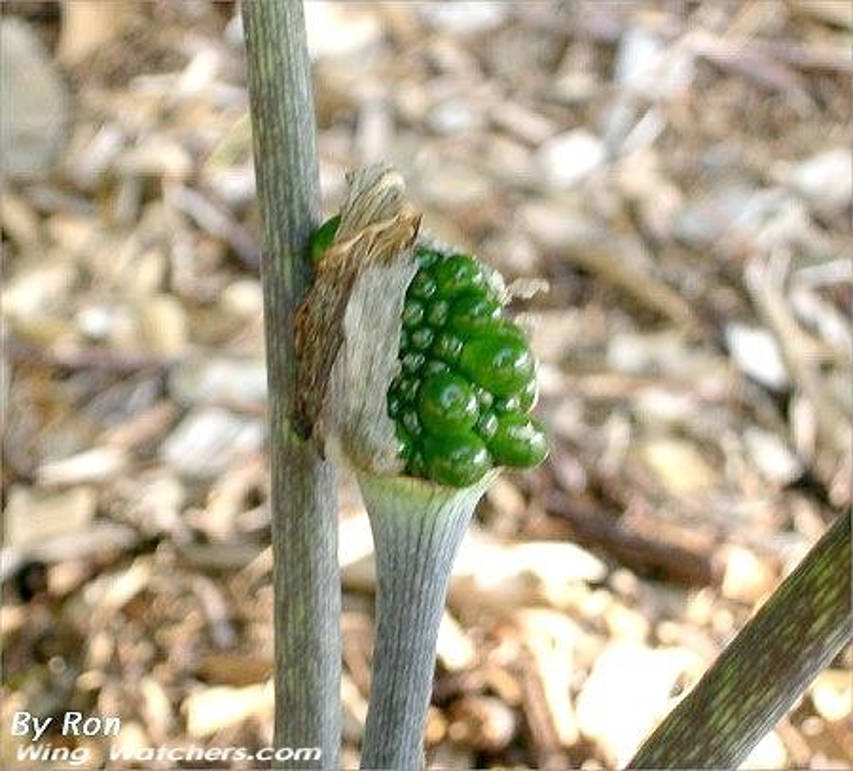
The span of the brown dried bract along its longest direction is 0.039 m.
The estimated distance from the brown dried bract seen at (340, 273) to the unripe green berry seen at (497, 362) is 0.027 m.
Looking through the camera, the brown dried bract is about 0.313 m away.
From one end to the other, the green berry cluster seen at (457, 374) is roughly 0.032 m.
